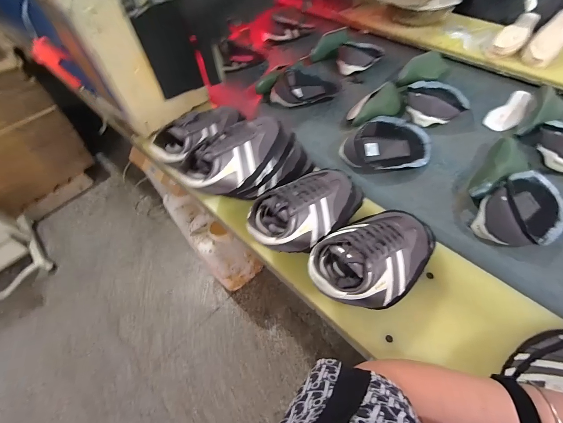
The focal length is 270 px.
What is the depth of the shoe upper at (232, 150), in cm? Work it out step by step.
Endpoints: (192, 188), (280, 122)
Physical size ≈ 23.0 cm
Size in the image = √((280 - 192)² + (188 - 122)²) = 110 px
Distance from the camera = focal length × physical size / size in the image = 270 × 23.0 / 110 = 56.5 cm
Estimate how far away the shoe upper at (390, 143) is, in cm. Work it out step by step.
Endpoints: (339, 147), (431, 146)
Physical size ≈ 24.9 cm
Size in the image = √((431 - 339)² + (147 - 146)²) = 92 px
Distance from the camera = focal length × physical size / size in the image = 270 × 24.9 / 92 = 73.1 cm
